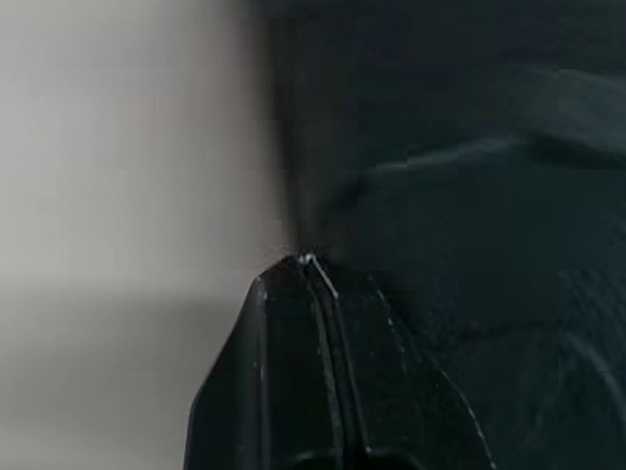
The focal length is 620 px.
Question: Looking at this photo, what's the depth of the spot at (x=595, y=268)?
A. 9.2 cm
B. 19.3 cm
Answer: A

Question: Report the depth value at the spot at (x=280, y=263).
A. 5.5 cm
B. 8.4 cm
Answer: B

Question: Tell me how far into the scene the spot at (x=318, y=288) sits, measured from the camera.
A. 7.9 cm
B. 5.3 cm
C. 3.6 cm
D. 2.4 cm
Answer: A

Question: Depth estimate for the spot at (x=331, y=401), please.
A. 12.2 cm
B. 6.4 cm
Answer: B

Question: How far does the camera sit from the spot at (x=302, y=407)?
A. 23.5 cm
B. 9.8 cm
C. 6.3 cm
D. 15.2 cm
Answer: C

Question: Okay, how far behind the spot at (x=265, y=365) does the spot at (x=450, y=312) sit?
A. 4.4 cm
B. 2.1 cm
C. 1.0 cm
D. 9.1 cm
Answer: B

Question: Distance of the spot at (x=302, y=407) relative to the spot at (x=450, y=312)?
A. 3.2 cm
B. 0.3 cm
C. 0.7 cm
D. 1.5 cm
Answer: A

